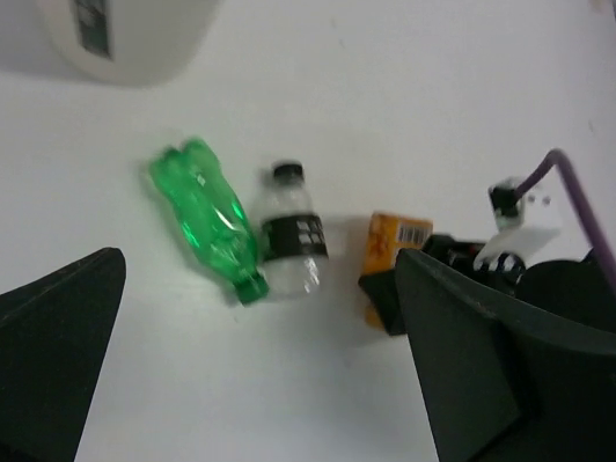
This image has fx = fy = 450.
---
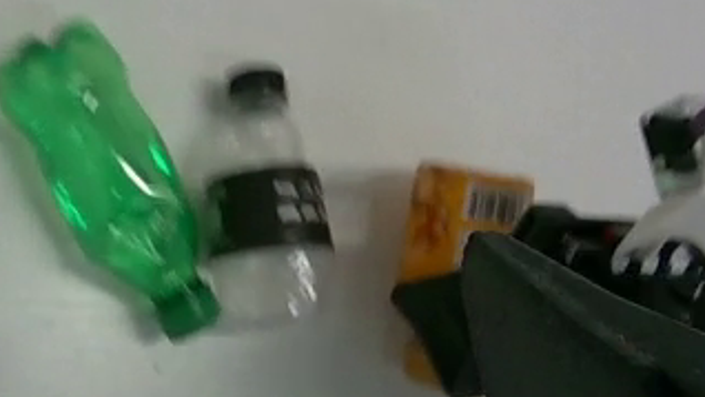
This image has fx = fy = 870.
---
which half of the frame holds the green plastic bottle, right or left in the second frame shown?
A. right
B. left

B

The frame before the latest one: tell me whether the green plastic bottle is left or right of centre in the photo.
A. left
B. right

A

